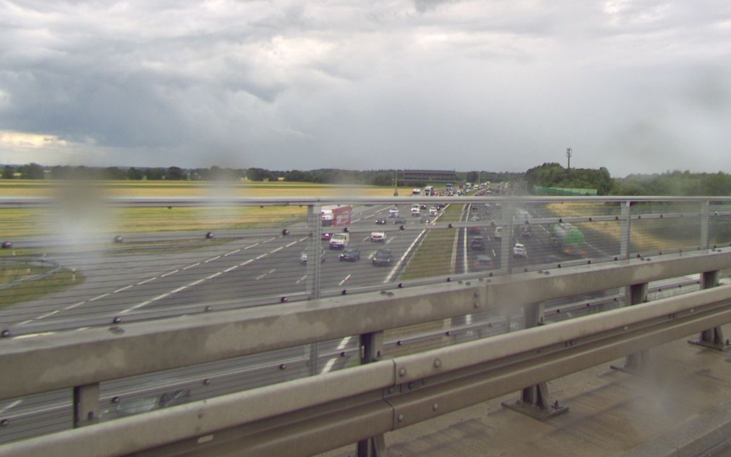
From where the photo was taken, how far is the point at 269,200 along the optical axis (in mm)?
3866

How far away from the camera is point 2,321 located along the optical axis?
37.5 m

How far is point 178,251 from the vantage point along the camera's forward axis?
11.7 feet

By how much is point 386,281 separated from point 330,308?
40.9 ft

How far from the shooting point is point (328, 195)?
4129 mm

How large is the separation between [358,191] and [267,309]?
40095mm

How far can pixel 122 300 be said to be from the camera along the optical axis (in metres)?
44.2

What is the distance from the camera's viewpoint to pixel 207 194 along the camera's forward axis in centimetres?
360

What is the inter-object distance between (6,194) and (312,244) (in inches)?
66.4

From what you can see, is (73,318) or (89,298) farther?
(89,298)

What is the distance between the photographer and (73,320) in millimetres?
38492

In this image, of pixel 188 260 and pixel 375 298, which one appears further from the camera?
pixel 375 298

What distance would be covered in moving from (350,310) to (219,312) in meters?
8.80

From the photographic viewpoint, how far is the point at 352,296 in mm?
48918

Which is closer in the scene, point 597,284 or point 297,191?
point 297,191

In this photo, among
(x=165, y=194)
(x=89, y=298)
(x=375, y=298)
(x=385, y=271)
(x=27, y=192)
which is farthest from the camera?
(x=385, y=271)

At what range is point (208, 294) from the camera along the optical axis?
47.3m

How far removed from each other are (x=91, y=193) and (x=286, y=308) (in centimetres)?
4122

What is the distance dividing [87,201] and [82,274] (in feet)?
183

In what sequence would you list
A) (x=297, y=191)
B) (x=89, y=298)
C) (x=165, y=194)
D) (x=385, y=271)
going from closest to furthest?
(x=165, y=194) → (x=297, y=191) → (x=89, y=298) → (x=385, y=271)

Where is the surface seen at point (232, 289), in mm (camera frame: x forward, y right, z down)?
(49512, -10117, 4466)

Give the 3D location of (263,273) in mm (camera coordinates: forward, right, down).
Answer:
(57694, -9047, 3816)

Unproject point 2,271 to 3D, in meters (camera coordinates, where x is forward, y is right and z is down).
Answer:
(55.44, -30.94, 3.50)
